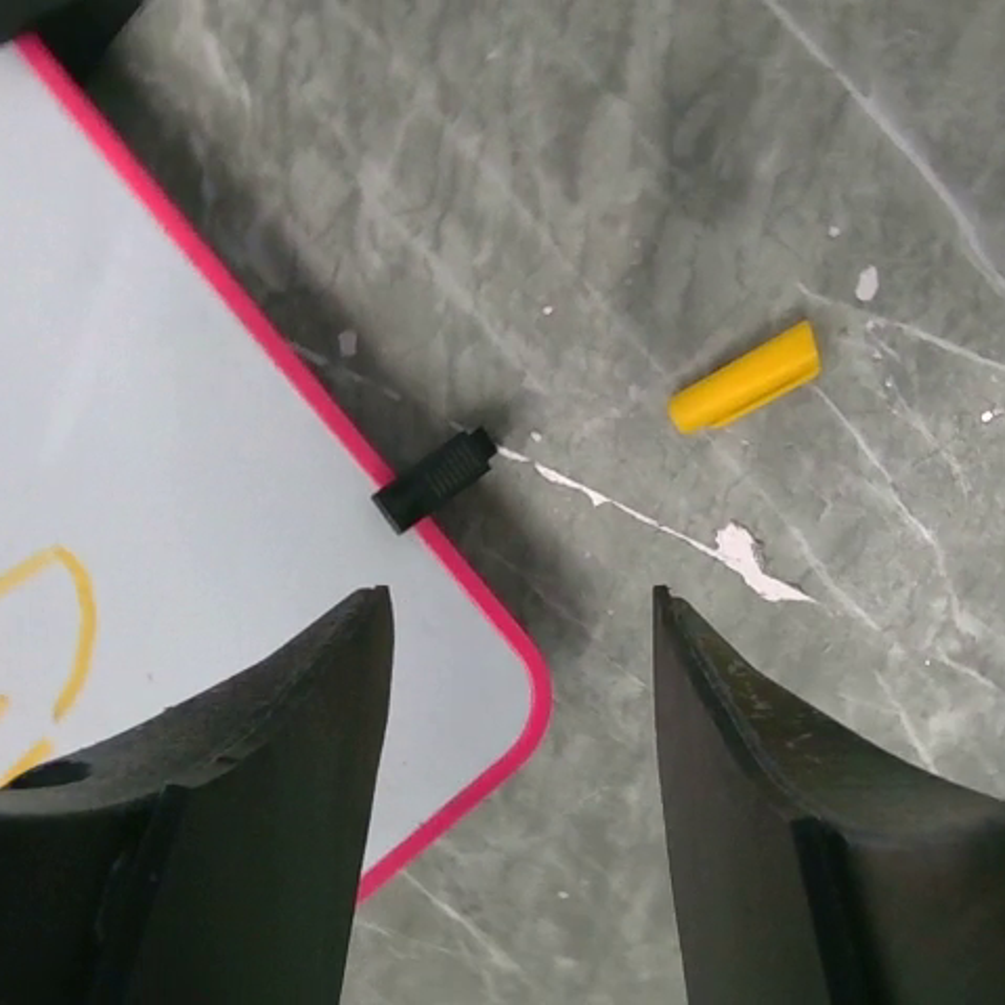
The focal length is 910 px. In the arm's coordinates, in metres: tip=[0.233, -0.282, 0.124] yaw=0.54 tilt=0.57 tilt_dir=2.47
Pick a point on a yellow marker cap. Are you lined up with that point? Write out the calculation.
Yellow marker cap: at (781, 364)
Going straight down, the gripper lands at: (630, 432)
Offset right in the image ~ 0.039 m
Offset up in the image ~ 0.024 m
Image right, in the arm's axes = (cos(yaw), sin(yaw)) = (cos(0.54), sin(0.54)) = (0.858, 0.514)
Image up, in the arm's axes = (-sin(yaw), cos(yaw)) = (-0.514, 0.858)
Move = offset right * image right + offset up * image up = 0.039 * (0.858, 0.514) + 0.024 * (-0.514, 0.858) = (0.021, 0.041) m
New position = tip + move = (0.233, -0.282) + (0.021, 0.041) = (0.254, -0.241) m
Distance to move = sqrt(0.021**2 + 0.041**2) = 0.046 m
Lined up (within 0.02 m)? 0.046 >= 0.02, so no
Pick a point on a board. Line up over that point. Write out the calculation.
Board: at (28, 475)
Going straight down, the gripper lands at: (630, 432)
Offset right in the image ~ -0.143 m
Offset up in the image ~ -0.004 m
Image right, in the arm's axes = (cos(yaw), sin(yaw)) = (cos(0.54), sin(0.54)) = (0.858, 0.514)
Image up, in the arm's axes = (-sin(yaw), cos(yaw)) = (-0.514, 0.858)
Move = offset right * image right + offset up * image up = -0.143 * (0.858, 0.514) + (-0.004) * (-0.514, 0.858) = (-0.121, -0.077) m
New position = tip + move = (0.233, -0.282) + (-0.121, -0.077) = (0.112, -0.359) m
Distance to move = sqrt((-0.121)**2 + (-0.077)**2) = 0.143 m
Lined up already (within 0.02 m)? 0.143 >= 0.02, so no
